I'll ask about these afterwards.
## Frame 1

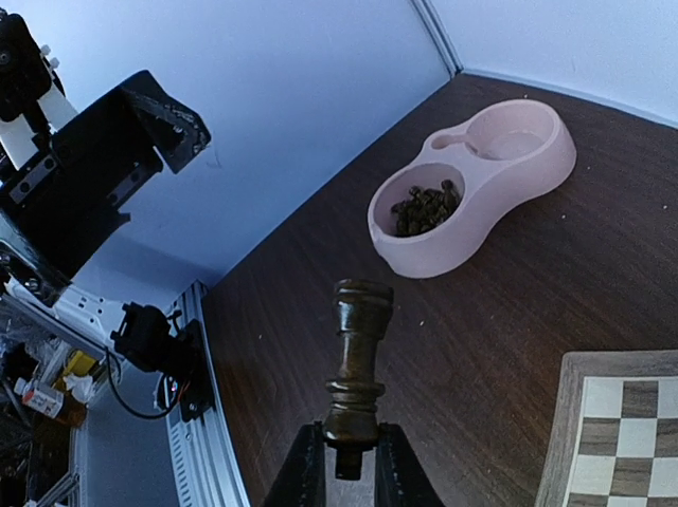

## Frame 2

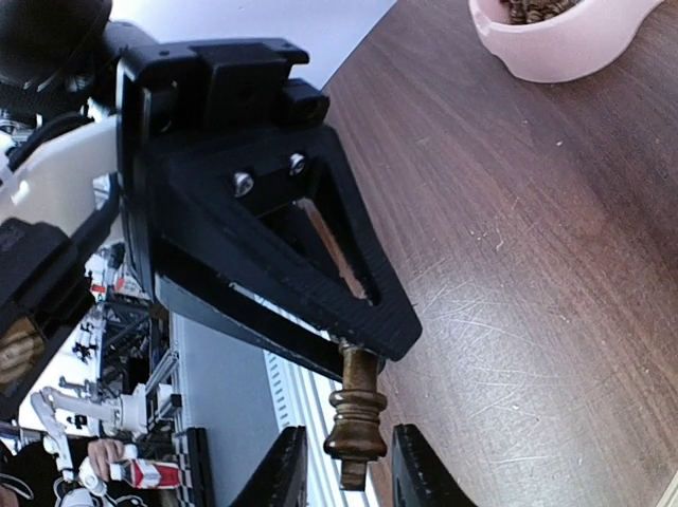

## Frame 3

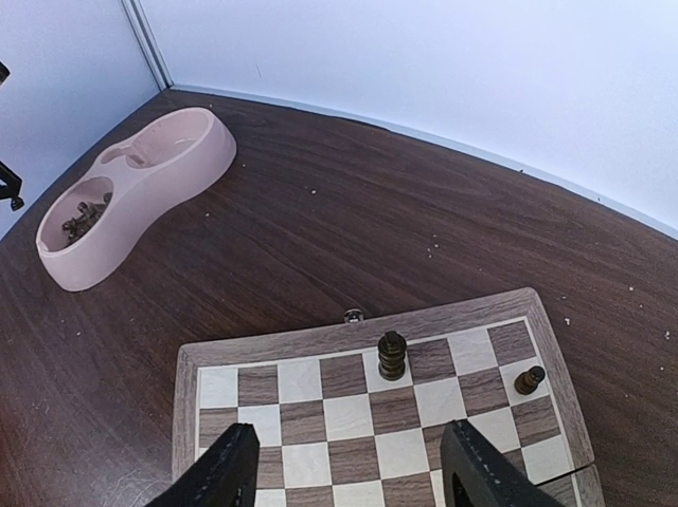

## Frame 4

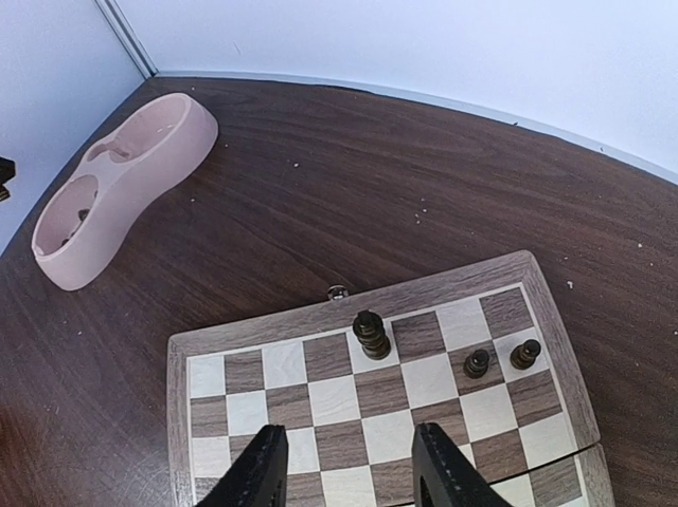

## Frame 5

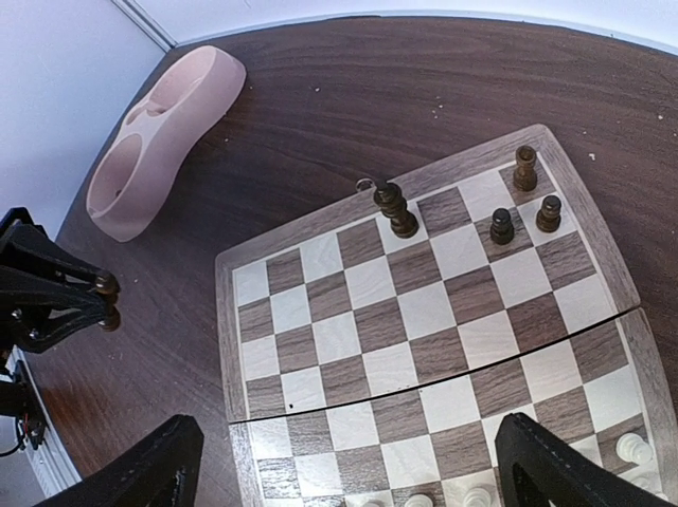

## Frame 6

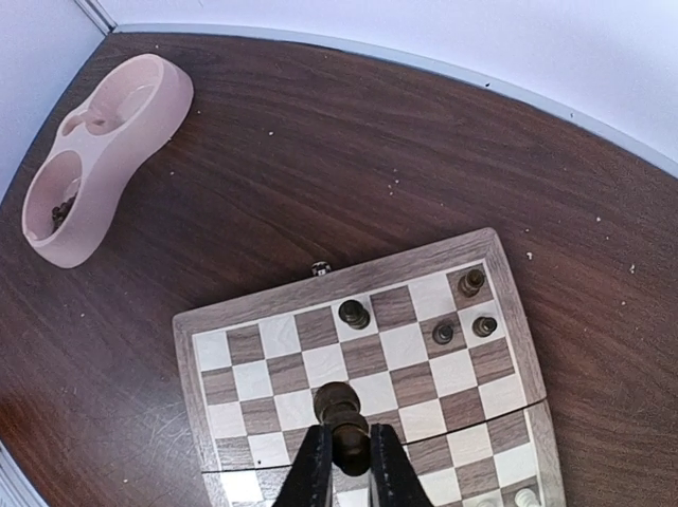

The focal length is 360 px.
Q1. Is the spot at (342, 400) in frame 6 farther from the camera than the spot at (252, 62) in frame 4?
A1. No

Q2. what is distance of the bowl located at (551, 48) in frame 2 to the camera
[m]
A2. ~0.211 m

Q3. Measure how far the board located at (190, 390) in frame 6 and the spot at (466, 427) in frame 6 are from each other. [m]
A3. ~0.226 m

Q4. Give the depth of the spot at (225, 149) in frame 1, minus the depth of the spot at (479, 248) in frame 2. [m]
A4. 0.338 m

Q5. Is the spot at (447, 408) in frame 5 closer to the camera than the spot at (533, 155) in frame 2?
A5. Yes

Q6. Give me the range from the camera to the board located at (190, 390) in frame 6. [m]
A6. ~0.273 m

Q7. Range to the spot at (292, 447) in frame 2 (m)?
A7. ~0.079 m

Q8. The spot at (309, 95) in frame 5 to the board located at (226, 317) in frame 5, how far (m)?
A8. ~0.248 m

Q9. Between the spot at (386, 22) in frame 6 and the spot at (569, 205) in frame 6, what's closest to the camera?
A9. The spot at (569, 205) in frame 6

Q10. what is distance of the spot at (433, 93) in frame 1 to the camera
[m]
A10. ~0.661 m

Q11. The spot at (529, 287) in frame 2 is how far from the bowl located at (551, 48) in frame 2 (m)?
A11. ~0.183 m

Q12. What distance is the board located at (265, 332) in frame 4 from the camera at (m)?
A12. ~0.248 m

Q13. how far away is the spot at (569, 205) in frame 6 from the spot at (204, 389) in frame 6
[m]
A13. ~0.365 m

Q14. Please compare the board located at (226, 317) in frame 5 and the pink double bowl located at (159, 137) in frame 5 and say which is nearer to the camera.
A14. The board

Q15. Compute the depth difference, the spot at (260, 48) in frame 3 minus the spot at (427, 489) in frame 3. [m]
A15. ~0.300 m

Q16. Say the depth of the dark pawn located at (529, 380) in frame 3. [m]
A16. ~0.194 m

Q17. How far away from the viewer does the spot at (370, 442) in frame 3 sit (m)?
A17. ~0.206 m

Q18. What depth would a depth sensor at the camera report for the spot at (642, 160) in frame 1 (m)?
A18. ~0.320 m

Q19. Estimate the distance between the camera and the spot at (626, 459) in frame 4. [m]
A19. ~0.164 m

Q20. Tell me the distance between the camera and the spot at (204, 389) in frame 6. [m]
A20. ~0.272 m

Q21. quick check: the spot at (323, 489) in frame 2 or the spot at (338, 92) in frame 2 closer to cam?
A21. The spot at (323, 489) in frame 2

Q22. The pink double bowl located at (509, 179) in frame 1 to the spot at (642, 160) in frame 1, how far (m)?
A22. ~0.183 m

